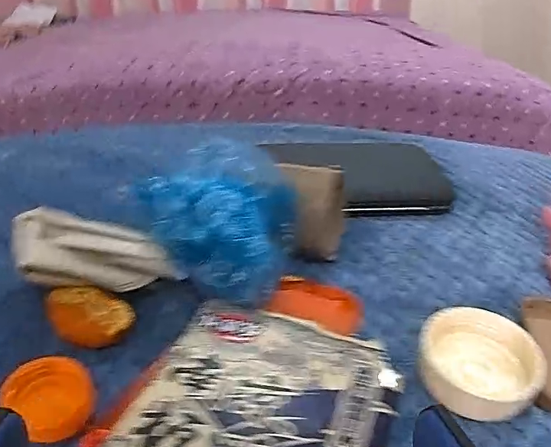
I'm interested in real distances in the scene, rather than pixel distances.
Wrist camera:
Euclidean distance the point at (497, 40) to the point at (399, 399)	2481 mm
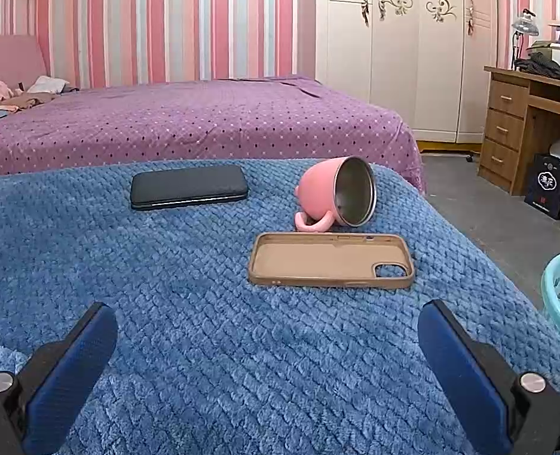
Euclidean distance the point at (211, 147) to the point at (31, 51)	2442 mm
